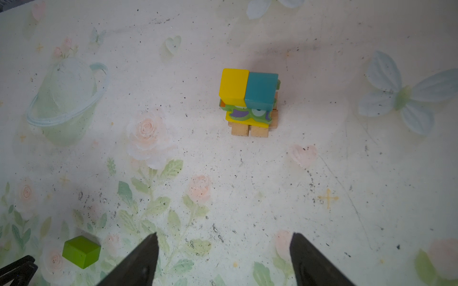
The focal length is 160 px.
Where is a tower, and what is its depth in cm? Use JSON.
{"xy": [250, 99], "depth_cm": 17.1}
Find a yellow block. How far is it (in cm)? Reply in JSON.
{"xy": [234, 85], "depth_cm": 17.5}
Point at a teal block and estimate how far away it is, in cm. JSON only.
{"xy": [261, 90], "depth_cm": 16.8}
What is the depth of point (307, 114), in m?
0.239
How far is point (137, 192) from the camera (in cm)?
31.4
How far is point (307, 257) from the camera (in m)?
0.073
